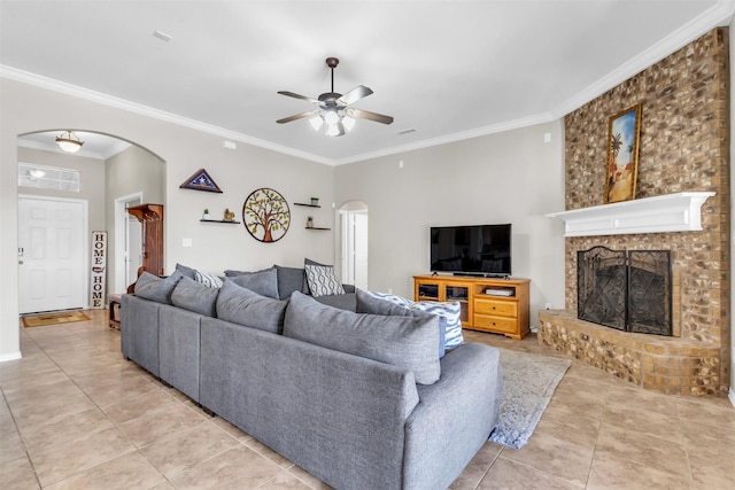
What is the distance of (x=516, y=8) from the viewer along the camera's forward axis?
8.34 feet

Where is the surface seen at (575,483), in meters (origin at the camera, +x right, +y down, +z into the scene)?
(1.01, 1.16, 1.69)

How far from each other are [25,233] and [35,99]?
342 centimetres

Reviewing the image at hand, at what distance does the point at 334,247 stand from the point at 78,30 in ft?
15.7

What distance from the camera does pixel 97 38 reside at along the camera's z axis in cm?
294

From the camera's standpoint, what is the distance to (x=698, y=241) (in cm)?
282

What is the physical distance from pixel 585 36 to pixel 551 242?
240 cm

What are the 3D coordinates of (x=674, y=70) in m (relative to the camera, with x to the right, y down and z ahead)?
(2.67, -1.52, 3.04)

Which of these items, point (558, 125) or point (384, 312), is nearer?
point (384, 312)

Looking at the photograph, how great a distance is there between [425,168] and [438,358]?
4.60 m

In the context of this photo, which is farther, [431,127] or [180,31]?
[431,127]

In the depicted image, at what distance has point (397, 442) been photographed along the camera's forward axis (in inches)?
52.0

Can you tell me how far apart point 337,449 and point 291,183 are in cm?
519

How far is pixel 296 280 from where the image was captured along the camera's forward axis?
499cm

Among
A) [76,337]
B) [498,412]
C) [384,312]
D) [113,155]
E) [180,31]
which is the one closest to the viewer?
[384,312]

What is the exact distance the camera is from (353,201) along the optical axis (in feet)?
22.1

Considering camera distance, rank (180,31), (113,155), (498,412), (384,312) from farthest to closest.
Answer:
(113,155) → (180,31) → (498,412) → (384,312)

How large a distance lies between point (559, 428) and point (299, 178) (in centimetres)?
533

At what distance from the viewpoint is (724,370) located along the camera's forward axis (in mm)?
2682

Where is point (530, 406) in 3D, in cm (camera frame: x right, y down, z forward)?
(115, 115, 248)

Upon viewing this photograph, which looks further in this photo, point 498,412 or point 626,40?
point 626,40

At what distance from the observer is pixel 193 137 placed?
486cm

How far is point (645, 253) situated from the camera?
126 inches
